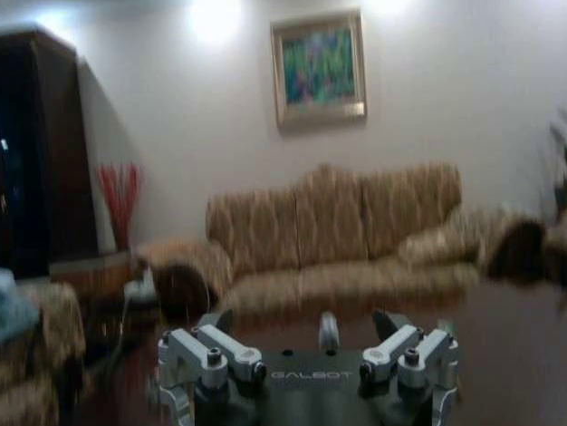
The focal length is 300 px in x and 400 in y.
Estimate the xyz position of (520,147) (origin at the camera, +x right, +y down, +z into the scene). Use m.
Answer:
(2.032, -0.422, 2.494)

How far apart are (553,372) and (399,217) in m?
1.617

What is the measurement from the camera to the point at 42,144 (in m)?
2.343

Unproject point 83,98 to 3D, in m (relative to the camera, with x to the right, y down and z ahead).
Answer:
(-1.853, -0.796, 2.750)

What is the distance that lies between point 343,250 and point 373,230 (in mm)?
256

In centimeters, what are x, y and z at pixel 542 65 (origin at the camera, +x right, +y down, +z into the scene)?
(218.9, -93.0, 246.5)

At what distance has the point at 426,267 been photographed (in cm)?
176.9

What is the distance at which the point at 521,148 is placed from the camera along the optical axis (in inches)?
98.16

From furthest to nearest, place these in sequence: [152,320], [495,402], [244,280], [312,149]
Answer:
[312,149] > [244,280] > [152,320] > [495,402]

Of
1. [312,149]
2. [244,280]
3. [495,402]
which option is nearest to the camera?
[495,402]

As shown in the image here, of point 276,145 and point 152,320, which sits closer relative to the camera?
point 152,320

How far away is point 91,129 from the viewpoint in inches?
108.22

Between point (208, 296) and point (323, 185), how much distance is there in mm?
1107

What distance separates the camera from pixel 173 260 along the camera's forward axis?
1.824 m

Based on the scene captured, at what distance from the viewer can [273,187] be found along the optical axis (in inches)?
104.26

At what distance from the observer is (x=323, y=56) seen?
258.8 cm

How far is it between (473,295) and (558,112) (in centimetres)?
221.4

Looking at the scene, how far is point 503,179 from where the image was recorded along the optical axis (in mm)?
2508

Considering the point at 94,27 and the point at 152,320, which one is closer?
the point at 152,320

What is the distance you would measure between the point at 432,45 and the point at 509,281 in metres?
1.847

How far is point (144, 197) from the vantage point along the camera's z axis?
272.3 cm

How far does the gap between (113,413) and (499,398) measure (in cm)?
88.7

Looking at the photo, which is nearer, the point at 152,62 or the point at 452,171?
the point at 452,171
